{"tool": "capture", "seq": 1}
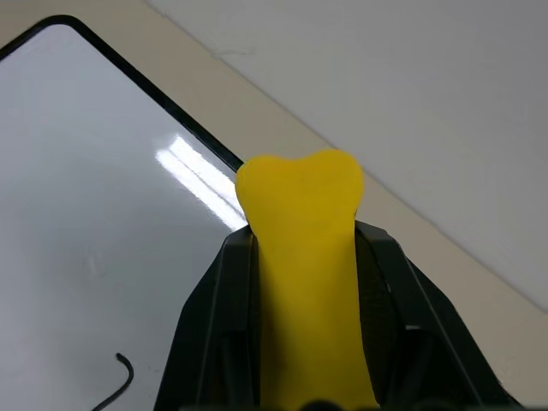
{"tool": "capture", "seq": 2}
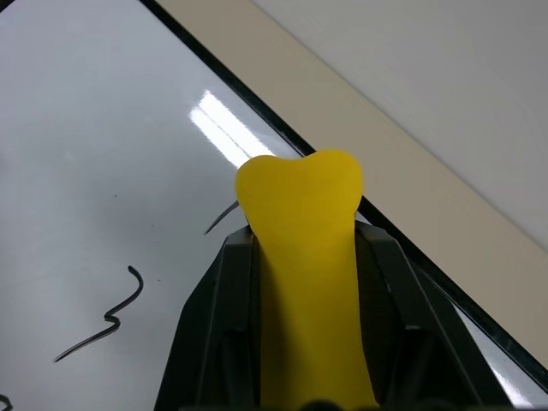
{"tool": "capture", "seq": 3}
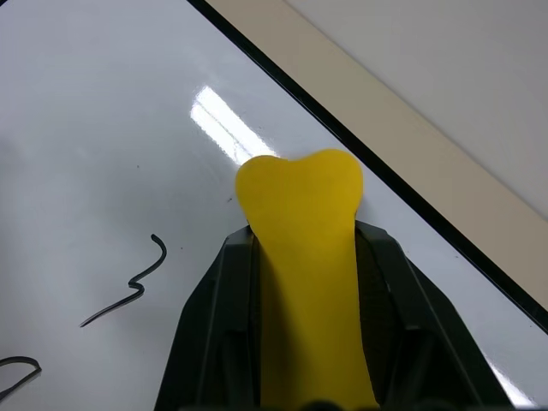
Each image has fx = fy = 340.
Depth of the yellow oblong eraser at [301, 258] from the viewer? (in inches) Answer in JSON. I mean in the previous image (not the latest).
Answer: {"value_in": 3.3}
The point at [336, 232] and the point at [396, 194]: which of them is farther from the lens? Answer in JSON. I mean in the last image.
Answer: {"value": "point at [396, 194]"}
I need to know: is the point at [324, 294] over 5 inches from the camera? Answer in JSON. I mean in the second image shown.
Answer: {"value": false}
